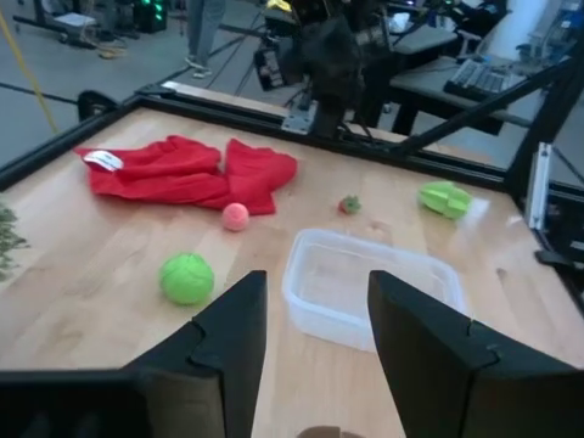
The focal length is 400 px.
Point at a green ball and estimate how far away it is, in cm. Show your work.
Location: (187, 279)
Endpoints: (158, 279), (214, 279)
Size in the image = 214 - 158 = 56 px
Real size ~ 5.3 cm
Depth = focal length * real size / size in the image = 400 * 5.3 / 56 = 37.9 cm
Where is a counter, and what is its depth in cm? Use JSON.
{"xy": [76, 237], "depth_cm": 43.6}
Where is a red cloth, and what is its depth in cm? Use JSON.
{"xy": [185, 173], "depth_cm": 54.6}
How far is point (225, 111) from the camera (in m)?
0.787
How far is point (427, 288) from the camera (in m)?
0.465
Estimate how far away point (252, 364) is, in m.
0.081
